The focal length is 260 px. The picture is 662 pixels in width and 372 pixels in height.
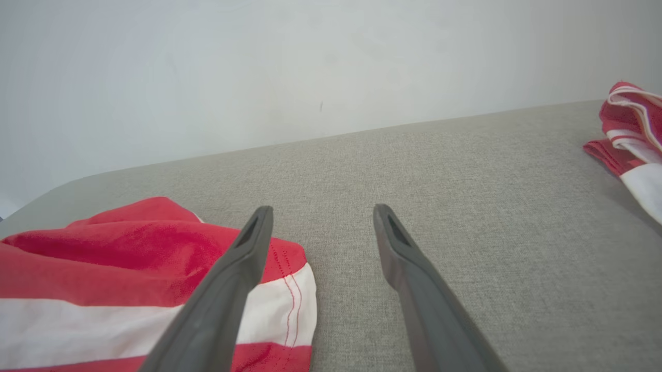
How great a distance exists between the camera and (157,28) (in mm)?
446

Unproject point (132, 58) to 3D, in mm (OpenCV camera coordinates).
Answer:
(-397, -289, 481)

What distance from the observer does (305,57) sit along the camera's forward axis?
450 mm

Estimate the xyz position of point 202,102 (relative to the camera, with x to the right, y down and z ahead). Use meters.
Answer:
(-0.270, -0.212, 0.520)

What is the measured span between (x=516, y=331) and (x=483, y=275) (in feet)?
0.106

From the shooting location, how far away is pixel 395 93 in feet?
1.535

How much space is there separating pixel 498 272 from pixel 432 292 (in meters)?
0.102

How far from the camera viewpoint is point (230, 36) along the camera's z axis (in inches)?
17.43

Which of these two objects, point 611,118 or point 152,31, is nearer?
point 611,118

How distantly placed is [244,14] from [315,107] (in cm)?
19.0

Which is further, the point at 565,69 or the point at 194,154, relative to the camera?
the point at 194,154

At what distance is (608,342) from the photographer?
0.354 feet

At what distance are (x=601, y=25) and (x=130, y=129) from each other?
3.034 feet

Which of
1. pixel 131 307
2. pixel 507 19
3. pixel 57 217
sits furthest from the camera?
pixel 507 19

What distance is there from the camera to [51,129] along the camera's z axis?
0.605 m

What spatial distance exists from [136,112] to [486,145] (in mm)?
678

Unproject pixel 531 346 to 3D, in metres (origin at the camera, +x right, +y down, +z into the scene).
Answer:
(0.092, 0.067, 0.114)

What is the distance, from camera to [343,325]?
0.138m

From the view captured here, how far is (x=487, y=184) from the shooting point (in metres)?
0.202

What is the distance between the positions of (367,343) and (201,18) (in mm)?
556

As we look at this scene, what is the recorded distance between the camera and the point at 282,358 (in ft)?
0.412

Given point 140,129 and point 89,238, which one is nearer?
point 89,238

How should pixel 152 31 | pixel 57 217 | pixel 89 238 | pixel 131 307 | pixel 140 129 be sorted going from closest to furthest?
pixel 131 307, pixel 89 238, pixel 57 217, pixel 152 31, pixel 140 129
